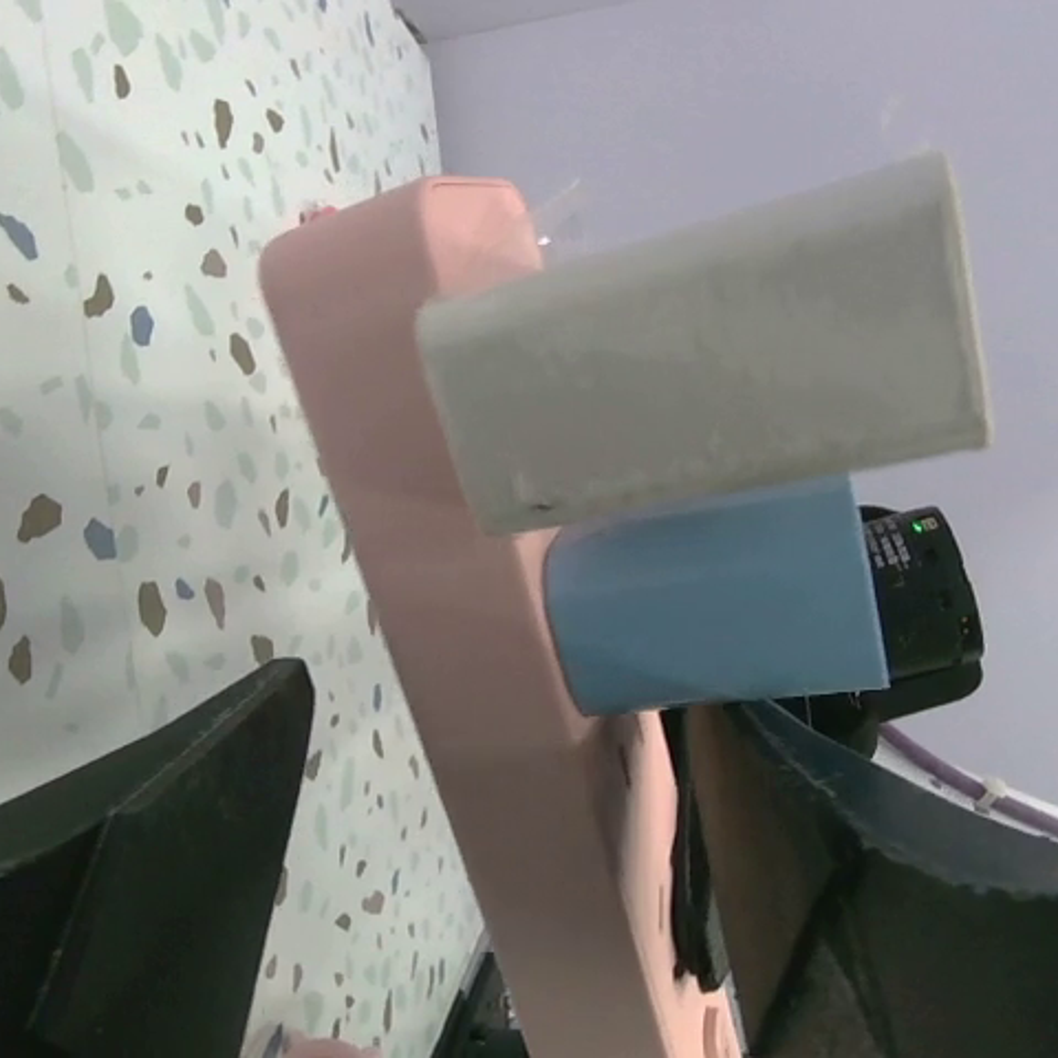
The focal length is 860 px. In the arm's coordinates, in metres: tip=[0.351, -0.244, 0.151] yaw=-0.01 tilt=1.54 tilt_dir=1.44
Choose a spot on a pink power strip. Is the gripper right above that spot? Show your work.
Pink power strip: pixel (466, 664)
Going straight down, the gripper lands: left of the image
Error right in the image ≈ -0.029 m (measured in the arm's xy plane; from this camera angle, the point appears right of the landing spot)
Error up in the image ≈ -0.012 m
Image right, in the arm's axes = (cos(yaw), sin(yaw)) = (cos(-0.01), sin(-0.01)) = (1.000, -0.010)
Image up, in the arm's axes = (-sin(yaw), cos(yaw)) = (0.010, 1.000)
Move = error right · image right + error up · image up = -0.029 · (1.000, -0.010) + (-0.012) · (0.010, 1.000) = (-0.029, -0.012) m
Target = tip + move = (0.351, -0.244) + (-0.029, -0.012) = (0.322, -0.256) m
Distance to move = √((-0.029)² + (-0.012)²) = 0.031 m
Lined up (within 0.02 m)? 0.031 ≥ 0.02, so no
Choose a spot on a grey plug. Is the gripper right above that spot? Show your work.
Grey plug: pixel (706, 340)
Going straight down, the gripper lands: left of the image
Error right in the image ≈ -0.069 m (measured in the arm's xy plane; from this camera angle, the point appears right of the landing spot)
Error up in the image ≈ 0.000 m
Image right, in the arm's axes = (cos(yaw), sin(yaw)) = (cos(-0.01), sin(-0.01)) = (1.000, -0.010)
Image up, in the arm's axes = (-sin(yaw), cos(yaw)) = (0.010, 1.000)
Move = error right · image right + error up · image up = -0.069 · (1.000, -0.010) + 0.000 · (0.010, 1.000) = (-0.069, 0.001) m
Target = tip + move = (0.351, -0.244) + (-0.069, 0.001) = (0.282, -0.243) m
Distance to move = √((-0.069)² + 0.001²) = 0.069 m
Lined up (within 0.02 m)? 0.069 ≥ 0.02, so no
